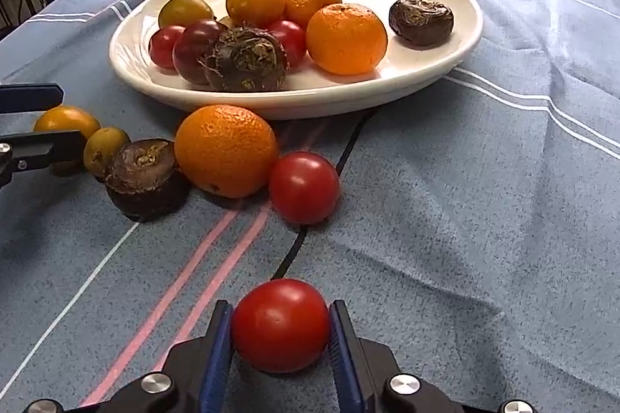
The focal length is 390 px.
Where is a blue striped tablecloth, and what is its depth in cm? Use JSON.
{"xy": [559, 227], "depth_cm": 14.0}
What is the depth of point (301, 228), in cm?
15.7
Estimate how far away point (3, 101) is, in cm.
17.9
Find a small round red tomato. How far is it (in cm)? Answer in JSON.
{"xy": [280, 324], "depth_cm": 10.7}
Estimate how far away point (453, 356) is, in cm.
11.5
